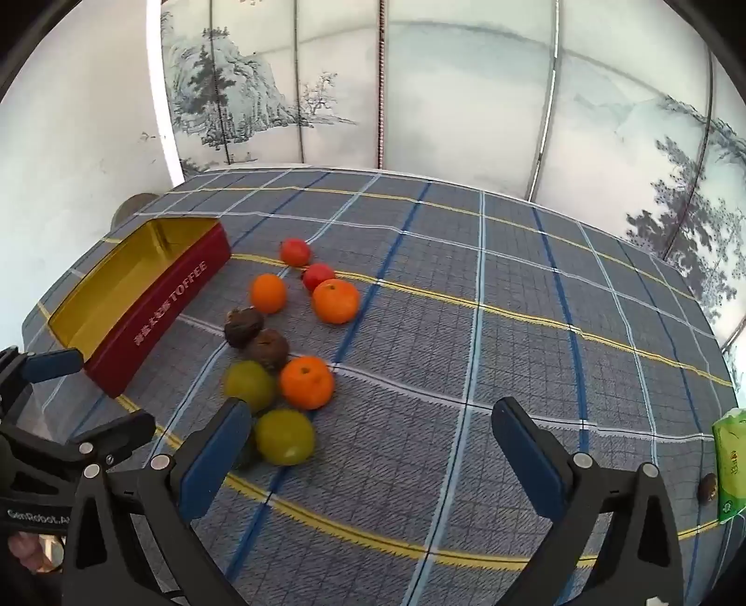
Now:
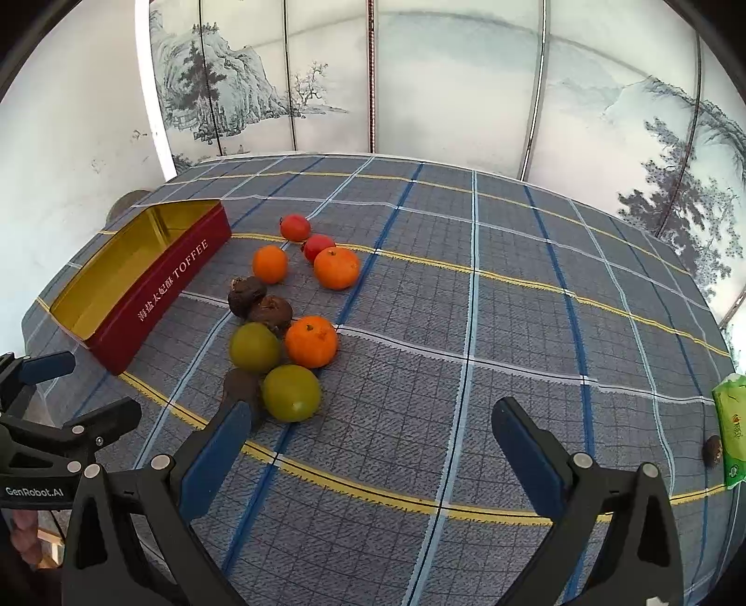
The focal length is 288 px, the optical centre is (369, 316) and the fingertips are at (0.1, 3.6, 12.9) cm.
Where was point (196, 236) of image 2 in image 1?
[195, 257]
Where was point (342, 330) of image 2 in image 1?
[339, 369]
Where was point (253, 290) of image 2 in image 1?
[249, 324]
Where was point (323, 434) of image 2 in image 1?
[316, 478]
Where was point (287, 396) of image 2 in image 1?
[280, 439]
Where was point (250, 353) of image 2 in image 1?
[244, 391]
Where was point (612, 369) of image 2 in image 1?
[613, 411]
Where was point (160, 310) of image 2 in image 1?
[157, 333]
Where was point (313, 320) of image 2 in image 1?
[308, 362]
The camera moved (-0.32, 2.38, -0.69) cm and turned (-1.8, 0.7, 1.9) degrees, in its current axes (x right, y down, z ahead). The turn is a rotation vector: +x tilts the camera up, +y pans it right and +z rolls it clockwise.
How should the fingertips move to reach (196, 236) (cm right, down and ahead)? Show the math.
In image 1: (195, 257)
Lens distortion: too large to triangulate
Depth by eye ≈ 26.8 cm
Right of the camera ≈ -19.2 cm
Down from the camera ≈ -8.9 cm
Offset = (right, down, depth) - fingertips = (-19.2, -8.9, 26.8) - (0.1, 3.6, 12.9) = (-19.3, -12.5, 13.9) cm
Between the fingers? no
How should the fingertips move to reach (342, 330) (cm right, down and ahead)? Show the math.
In image 1: (339, 369)
Lens distortion: small
Corrected for the turn = (339, 369) rotated by (1.8, -0.7, -1.9) degrees = (337, 361)
Parallax in y = 361 - 330 = 31 px
Pixels from centre = 361 - 316 = 45 px
Depth = (focal length × move down - pixels from centre × move ahead) / parallax = (288 × 2.38 - 45 × (-0.69)) / 31 = (685.44 - (-31.05)) / 31 = 716.49 / 31 = 23.1 cm
Right of the camera = (x - centre x) × depth / focal length = (342 - 369) × 23.1 / 288 = -2.2 cm
Down from the camera = (y - centre y) × depth / focal length = (330 - 316) × 23.1 / 288 = 1.1 cm
Offset = (right, down, depth) - fingertips = (-2.2, 1.1, 23.1) - (0.1, 3.6, 12.9) = (-2.3, -2.5, 10.2) cm
Between the fingers? no
